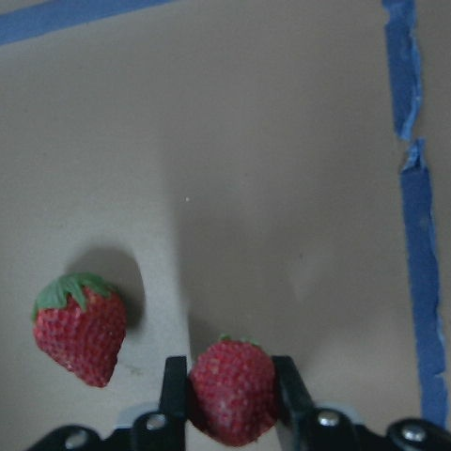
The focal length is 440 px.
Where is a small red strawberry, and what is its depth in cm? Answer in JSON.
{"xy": [78, 317], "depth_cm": 14.3}
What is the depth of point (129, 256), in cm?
16.4
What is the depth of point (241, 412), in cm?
12.6
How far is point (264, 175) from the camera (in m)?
0.152
